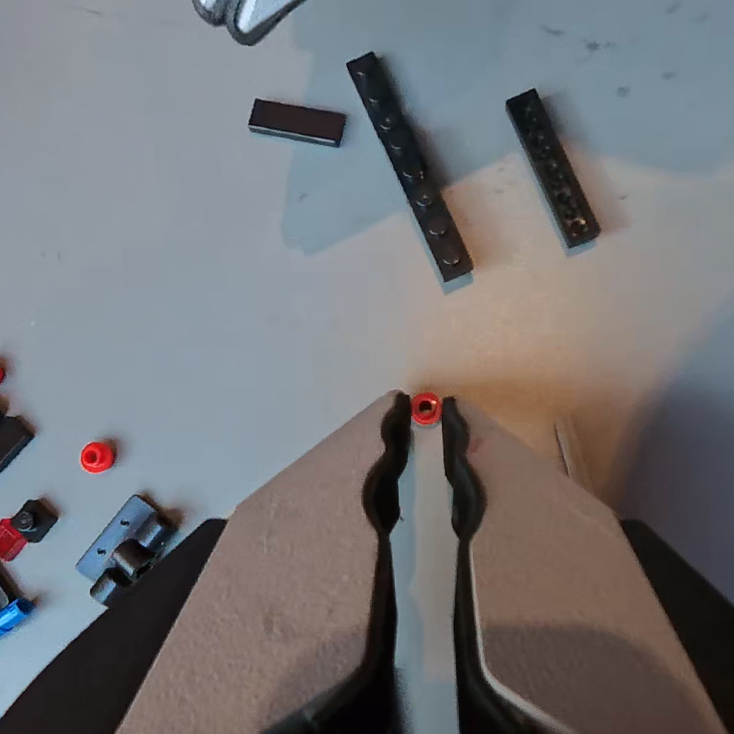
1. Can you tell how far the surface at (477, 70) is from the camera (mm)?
173 mm.
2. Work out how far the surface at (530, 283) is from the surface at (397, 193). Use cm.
Roughly 4.1 cm.
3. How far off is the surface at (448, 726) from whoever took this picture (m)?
About 0.135 m.
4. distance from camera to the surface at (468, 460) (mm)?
Roughly 106 mm from the viewpoint.
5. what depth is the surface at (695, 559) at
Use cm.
About 13.4 cm from the camera.
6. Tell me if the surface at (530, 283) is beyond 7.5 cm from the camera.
yes
